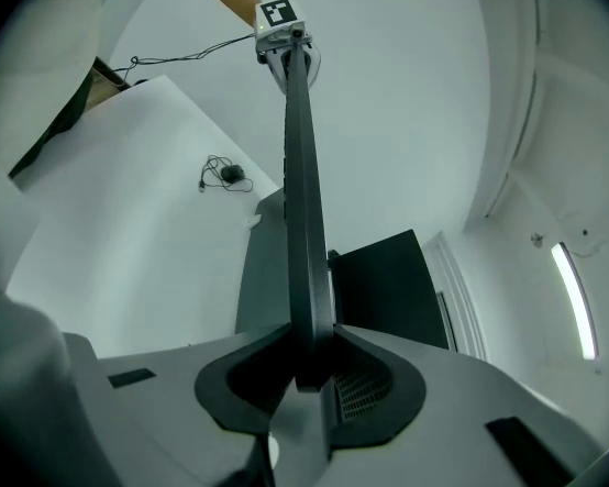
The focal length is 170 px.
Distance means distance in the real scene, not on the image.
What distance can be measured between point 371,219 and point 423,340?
1667 mm

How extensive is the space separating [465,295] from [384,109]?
2.584 m

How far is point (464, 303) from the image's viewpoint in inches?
67.47

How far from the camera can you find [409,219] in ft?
5.890

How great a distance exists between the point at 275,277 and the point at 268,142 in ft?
2.031

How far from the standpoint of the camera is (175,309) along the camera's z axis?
0.299 m

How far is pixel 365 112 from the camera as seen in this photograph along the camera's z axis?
2.783 ft

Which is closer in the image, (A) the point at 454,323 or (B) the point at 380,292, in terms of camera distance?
(B) the point at 380,292

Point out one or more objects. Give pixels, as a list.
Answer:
- keyboard (302, 223)

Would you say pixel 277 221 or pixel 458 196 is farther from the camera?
pixel 458 196

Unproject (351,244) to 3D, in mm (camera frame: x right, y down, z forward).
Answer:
(688, 17, 2396)

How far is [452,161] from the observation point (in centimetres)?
111.4

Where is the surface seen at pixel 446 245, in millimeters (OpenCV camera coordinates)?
(2271, 43, 2136)

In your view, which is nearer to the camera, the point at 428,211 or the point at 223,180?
the point at 223,180

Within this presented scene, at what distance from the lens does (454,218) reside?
185.4cm

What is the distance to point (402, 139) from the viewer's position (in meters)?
0.986

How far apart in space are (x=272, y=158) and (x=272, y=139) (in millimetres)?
97

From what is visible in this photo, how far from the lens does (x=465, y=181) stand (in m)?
1.328
